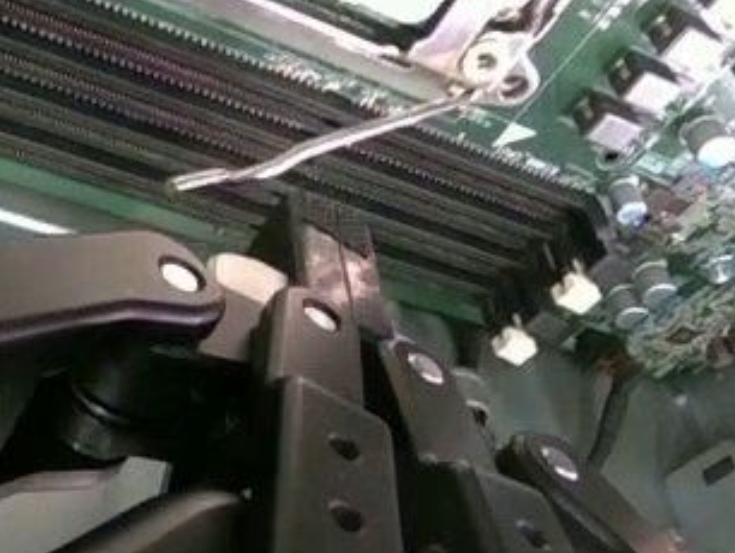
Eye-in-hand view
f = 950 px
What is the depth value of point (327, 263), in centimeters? 14 cm or so.
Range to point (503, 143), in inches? Depth: 8 in.
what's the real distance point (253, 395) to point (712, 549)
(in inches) They're about 6 in apart.
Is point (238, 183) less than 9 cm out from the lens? No.
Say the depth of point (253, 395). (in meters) It's 0.11 m away.
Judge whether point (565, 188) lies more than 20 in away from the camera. No.
